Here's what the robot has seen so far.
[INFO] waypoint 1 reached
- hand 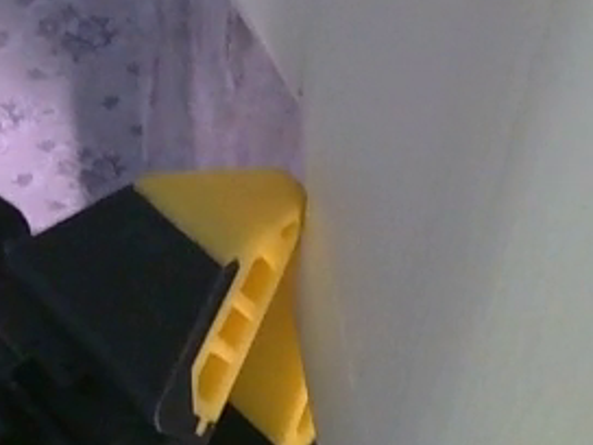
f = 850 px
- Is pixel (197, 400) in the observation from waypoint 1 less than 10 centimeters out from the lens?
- No.
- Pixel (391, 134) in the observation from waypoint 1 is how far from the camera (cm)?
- 15.1 centimeters.
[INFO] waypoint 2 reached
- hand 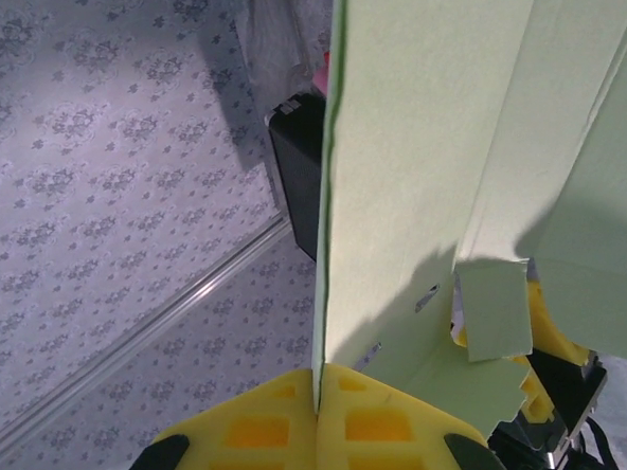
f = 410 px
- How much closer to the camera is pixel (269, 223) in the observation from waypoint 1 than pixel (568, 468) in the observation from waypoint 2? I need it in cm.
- 4.4 centimeters.
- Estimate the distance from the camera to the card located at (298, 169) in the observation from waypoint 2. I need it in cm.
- 48.0 centimeters.
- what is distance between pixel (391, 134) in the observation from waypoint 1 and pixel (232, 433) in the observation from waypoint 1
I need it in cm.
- 12.5 centimeters.
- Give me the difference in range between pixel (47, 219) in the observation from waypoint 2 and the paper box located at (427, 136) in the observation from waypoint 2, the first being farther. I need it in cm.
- 44.6 centimeters.
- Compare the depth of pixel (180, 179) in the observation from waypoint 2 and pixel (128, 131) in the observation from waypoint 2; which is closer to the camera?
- Pixel (128, 131) in the observation from waypoint 2.
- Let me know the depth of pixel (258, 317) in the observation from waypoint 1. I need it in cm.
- 20.7 centimeters.
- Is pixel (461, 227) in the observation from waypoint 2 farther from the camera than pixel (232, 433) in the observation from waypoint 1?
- No.
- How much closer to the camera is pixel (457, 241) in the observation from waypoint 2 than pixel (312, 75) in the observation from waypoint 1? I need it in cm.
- 3.7 centimeters.
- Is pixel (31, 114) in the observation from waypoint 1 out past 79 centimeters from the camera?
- No.
